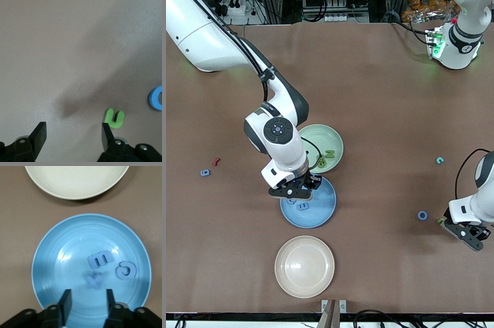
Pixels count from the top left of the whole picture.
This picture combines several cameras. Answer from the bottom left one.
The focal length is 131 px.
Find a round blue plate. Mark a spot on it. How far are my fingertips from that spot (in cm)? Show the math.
Where the fingertips would meet: pixel (88, 295), depth ≈ 16.4 cm
Round blue plate: pixel (56, 250), depth ≈ 24.7 cm
Forward = object depth − fingertip depth = 24.7 − 16.4 = 8.3 cm
Right of the fingertips ≈ -6.7 cm
Down from the fingertips ≈ -5.3 cm
Straight-line distance = √(forward² + right² + down²) = √(8.3² + (-6.7)² + (-5.3)²) = 11.9 cm
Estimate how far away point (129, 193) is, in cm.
24.6
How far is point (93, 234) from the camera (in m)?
0.24
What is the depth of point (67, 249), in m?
0.25
